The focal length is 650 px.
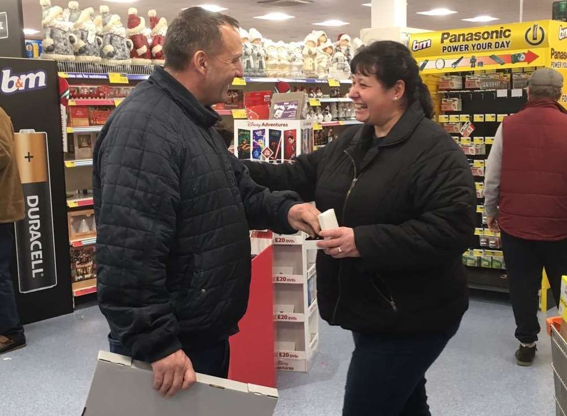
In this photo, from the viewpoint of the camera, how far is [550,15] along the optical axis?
1694 centimetres

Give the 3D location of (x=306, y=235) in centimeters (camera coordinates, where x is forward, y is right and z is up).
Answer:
(388, 14, -16)

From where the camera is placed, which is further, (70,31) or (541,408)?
(70,31)

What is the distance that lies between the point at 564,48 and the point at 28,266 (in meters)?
4.56

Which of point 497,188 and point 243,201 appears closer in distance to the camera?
point 243,201

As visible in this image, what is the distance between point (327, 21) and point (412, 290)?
15745 millimetres

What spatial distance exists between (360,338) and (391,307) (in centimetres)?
18

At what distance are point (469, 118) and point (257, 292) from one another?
9.82 ft

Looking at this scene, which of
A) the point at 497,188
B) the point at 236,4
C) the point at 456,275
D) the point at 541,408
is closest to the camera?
the point at 456,275

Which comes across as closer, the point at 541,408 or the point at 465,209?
the point at 465,209

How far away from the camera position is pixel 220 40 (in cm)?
186

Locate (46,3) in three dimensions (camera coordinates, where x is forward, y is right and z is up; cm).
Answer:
(533, -194, 167)

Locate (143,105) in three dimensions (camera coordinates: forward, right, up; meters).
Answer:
(1.76, -0.38, 0.28)

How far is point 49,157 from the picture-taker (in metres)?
4.95

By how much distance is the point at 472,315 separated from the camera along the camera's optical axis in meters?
5.15

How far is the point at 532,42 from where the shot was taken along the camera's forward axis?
5.11m

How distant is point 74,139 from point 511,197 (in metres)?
3.55

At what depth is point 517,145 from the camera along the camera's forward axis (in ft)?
13.6

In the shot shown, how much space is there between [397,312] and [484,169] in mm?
3849

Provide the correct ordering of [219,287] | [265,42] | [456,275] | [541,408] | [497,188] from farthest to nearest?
[265,42], [497,188], [541,408], [456,275], [219,287]

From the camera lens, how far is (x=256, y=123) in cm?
377

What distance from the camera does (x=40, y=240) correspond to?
4938 millimetres

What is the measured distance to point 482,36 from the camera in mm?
5383
